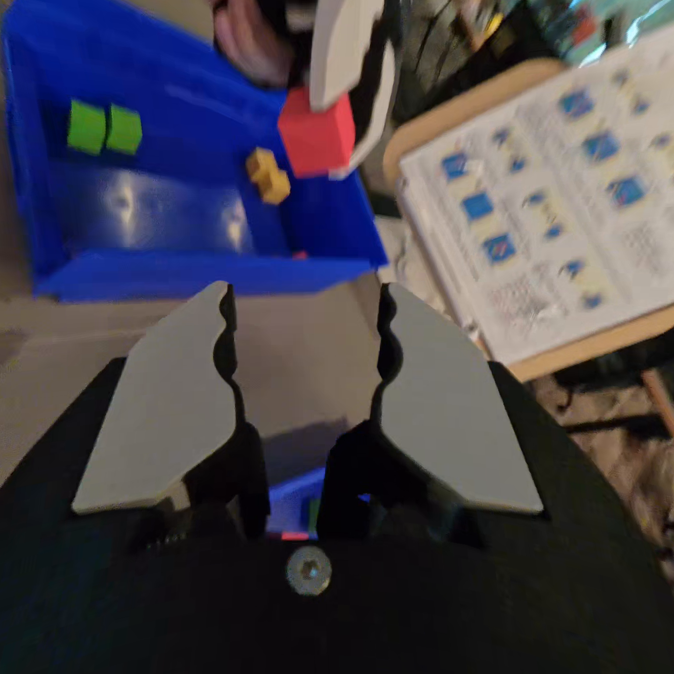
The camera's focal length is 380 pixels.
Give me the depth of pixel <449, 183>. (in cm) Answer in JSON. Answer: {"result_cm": 46.2}
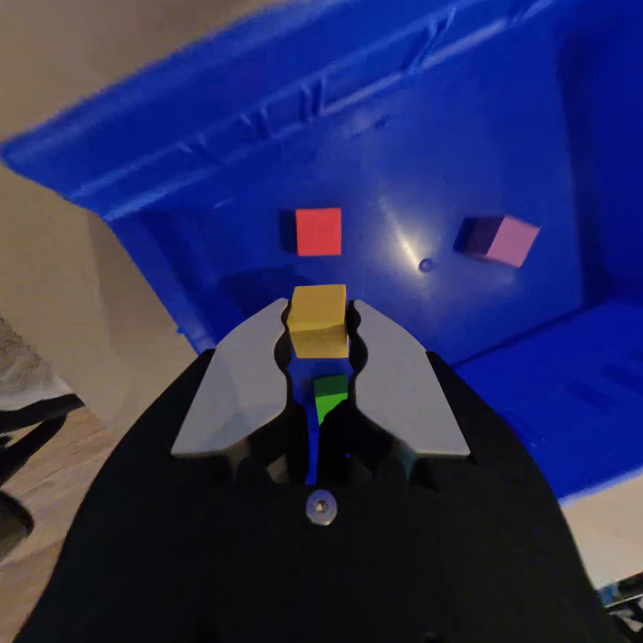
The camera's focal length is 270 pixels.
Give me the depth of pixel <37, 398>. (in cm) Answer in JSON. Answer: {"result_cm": 34.4}
